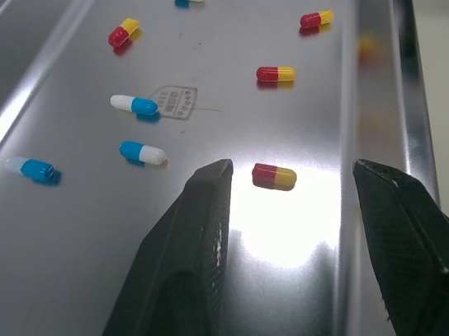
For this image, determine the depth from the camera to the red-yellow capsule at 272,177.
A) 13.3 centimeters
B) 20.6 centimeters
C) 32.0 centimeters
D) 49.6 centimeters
A
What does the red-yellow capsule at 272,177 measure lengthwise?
1.8 centimeters
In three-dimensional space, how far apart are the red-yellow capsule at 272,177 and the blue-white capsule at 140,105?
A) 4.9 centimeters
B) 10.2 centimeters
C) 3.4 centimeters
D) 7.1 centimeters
D
